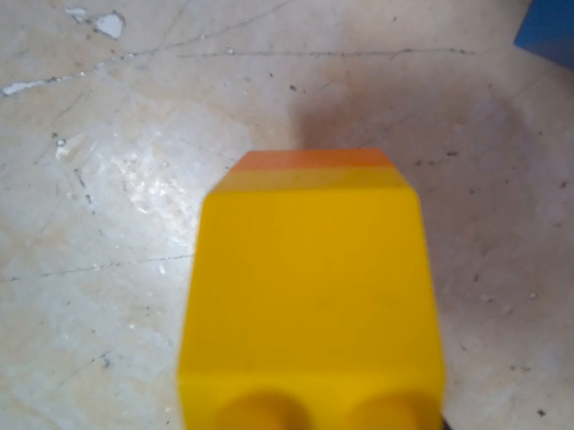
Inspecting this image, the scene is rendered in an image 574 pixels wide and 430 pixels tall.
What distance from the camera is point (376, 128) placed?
0.095 m

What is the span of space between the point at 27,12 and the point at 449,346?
16.1 centimetres

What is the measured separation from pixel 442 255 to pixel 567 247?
1.58 inches

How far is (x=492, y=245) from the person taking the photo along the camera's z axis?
10.3cm

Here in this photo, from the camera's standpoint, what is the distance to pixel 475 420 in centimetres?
12.7

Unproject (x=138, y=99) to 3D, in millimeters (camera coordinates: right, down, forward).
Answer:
(-42, -31, 99)

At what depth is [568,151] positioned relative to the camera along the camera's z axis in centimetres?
9.2

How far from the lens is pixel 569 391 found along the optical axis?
4.69 inches

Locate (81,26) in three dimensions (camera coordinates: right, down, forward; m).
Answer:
(-0.056, -0.048, 0.093)

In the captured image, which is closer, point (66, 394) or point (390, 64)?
point (390, 64)

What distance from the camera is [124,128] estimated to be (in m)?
0.102

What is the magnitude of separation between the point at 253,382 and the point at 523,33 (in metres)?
0.100

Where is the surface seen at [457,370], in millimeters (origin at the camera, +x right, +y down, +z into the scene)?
(62, 52, 120)

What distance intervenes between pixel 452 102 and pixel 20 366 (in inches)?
6.75

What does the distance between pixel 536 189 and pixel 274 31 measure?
90mm

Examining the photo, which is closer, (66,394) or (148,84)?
(148,84)

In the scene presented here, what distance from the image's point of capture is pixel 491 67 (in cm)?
8.6

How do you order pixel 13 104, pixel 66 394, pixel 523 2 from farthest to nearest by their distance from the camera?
pixel 66 394 > pixel 13 104 > pixel 523 2

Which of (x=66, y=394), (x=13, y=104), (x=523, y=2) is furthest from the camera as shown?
(x=66, y=394)

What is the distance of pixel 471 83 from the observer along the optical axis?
0.088 meters

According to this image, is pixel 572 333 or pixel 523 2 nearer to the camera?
pixel 523 2

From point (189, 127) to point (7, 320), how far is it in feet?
0.309

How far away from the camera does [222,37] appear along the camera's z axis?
0.298 ft
